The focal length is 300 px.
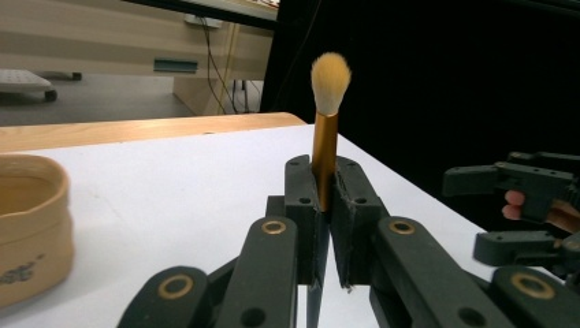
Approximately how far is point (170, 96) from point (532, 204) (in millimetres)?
2063

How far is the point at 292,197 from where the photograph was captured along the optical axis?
84mm

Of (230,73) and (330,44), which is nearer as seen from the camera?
(330,44)

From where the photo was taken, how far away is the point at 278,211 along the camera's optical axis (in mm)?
90

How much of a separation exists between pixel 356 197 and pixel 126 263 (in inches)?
9.10

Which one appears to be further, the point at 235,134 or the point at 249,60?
the point at 249,60

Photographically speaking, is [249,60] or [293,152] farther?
[249,60]

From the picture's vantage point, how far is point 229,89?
172.7 cm

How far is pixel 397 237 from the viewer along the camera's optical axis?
68 mm

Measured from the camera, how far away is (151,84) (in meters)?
2.057

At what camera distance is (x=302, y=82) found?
150.9cm

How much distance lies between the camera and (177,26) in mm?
1317

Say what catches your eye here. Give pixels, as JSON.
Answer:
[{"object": "pale bristles", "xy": [331, 81]}]

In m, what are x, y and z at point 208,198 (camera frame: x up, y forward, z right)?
(-0.039, 0.335, -0.092)

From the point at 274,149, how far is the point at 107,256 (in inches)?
11.26

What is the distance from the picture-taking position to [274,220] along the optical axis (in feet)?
0.242

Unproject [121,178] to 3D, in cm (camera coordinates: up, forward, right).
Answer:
(-1.5, 32.3, -18.5)

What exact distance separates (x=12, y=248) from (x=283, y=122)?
511 mm
